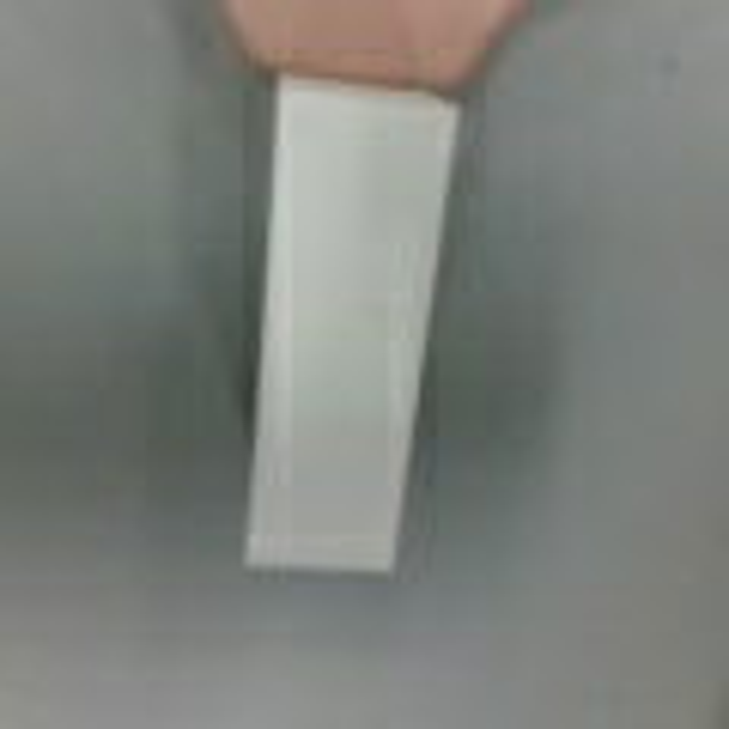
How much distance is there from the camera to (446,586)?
168 millimetres

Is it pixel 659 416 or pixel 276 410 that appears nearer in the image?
pixel 276 410

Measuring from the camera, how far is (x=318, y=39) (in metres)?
0.119

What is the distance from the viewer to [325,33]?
0.119m

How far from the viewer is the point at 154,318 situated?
14.6 cm

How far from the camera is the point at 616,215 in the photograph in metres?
0.149

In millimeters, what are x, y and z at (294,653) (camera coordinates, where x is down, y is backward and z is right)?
(47, -169, -18)

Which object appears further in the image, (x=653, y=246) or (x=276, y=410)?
(x=653, y=246)

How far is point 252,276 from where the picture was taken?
0.146 metres

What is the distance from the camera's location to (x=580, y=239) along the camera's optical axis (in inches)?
5.88

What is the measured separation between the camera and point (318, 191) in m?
0.100

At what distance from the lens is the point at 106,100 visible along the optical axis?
135 millimetres

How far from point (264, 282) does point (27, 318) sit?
37 mm

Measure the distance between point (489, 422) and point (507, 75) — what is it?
0.184ft

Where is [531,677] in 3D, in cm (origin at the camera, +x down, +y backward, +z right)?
(5.4, -17.6, 2.6)

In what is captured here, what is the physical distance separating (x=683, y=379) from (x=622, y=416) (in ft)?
0.039

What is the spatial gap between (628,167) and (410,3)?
0.153 ft

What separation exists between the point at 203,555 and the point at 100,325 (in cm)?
4.4

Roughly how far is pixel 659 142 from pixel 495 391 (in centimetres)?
4.7

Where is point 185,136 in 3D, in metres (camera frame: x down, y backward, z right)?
(-0.038, -0.138, -0.031)
